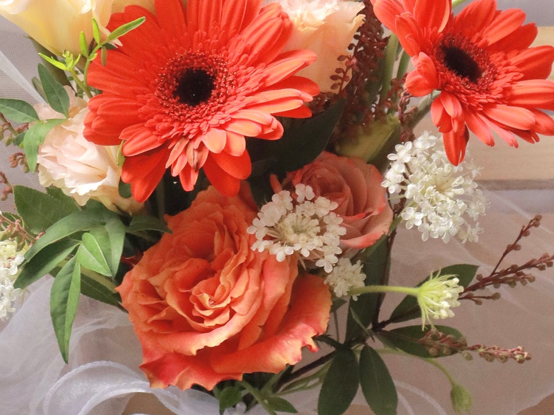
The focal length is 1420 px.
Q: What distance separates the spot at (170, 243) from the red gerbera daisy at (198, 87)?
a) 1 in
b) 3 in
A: b
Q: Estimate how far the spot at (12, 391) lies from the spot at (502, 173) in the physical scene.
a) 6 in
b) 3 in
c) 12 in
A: c
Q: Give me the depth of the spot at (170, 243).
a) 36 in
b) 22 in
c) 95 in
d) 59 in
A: b
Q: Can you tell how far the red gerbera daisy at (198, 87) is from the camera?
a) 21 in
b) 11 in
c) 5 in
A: a
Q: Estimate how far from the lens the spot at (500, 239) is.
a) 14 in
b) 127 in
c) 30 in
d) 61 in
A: c
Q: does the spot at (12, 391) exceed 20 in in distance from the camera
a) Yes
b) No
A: a
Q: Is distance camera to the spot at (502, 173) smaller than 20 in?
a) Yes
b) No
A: b
